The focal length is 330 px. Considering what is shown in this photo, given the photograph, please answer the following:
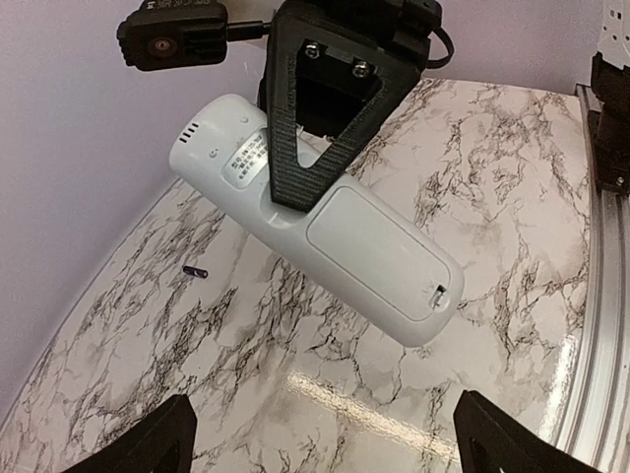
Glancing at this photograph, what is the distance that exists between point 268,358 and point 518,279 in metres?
0.273

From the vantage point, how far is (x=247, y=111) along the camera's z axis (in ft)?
0.421

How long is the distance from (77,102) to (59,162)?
112 millimetres

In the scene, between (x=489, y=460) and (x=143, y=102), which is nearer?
(x=489, y=460)

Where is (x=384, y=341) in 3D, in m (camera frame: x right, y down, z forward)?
(0.061, 0.094, 0.307)

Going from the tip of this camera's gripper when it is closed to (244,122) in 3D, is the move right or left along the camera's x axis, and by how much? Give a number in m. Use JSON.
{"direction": "left", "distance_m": 0.032}

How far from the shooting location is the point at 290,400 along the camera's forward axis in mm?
295

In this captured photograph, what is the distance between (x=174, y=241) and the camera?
50.9cm

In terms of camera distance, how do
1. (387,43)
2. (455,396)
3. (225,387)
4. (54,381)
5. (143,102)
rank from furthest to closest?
1. (143,102)
2. (54,381)
3. (225,387)
4. (455,396)
5. (387,43)

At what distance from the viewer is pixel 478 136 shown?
45.2cm

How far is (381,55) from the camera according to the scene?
0.395 feet

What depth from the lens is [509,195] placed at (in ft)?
1.205

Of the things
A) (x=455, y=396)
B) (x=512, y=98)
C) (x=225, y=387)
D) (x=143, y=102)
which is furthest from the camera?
(x=143, y=102)

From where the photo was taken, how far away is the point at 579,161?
1.192 ft

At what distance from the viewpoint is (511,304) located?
286mm

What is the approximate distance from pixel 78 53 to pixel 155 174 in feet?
0.989

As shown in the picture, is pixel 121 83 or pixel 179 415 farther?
pixel 121 83

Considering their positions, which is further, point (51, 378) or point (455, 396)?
point (51, 378)

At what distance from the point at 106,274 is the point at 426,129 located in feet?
2.006

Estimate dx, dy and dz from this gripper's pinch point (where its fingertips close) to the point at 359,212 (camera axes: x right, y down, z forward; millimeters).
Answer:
(14, -65, 36)

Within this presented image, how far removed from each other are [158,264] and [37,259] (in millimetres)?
261

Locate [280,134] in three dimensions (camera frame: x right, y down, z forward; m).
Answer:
(-0.015, -0.040, 0.118)

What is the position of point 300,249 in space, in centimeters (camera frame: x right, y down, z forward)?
(-0.8, 0.2, 12.7)

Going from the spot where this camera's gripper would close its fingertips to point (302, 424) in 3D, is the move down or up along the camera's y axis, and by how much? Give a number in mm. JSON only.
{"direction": "down", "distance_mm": 114}

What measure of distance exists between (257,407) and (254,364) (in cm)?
4.8

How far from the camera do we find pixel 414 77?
124 millimetres

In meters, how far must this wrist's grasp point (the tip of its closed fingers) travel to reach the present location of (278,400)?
0.233
